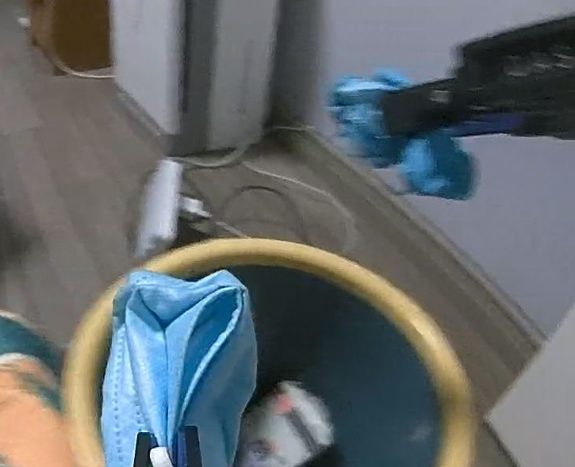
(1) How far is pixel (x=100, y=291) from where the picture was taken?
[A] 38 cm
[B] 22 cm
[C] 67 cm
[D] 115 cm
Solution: [C] 67 cm
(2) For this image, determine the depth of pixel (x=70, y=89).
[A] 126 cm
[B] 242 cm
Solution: [A] 126 cm
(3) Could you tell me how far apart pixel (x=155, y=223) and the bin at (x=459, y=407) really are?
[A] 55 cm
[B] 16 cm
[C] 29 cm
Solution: [A] 55 cm
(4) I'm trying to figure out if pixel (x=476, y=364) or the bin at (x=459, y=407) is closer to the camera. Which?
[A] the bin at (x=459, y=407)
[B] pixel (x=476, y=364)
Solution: [A] the bin at (x=459, y=407)
